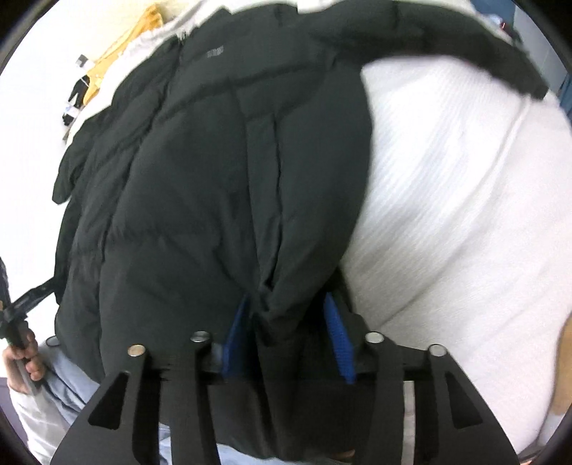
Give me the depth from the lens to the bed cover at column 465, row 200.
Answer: The depth is 5.7 in.
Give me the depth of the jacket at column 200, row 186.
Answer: The depth is 6.4 in.
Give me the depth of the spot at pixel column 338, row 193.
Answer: The depth is 5.7 in.
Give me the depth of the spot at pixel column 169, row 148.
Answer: The depth is 6.9 in.
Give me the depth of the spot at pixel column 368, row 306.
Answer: The depth is 6.1 in.
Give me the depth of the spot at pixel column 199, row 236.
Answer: The depth is 6.2 in.
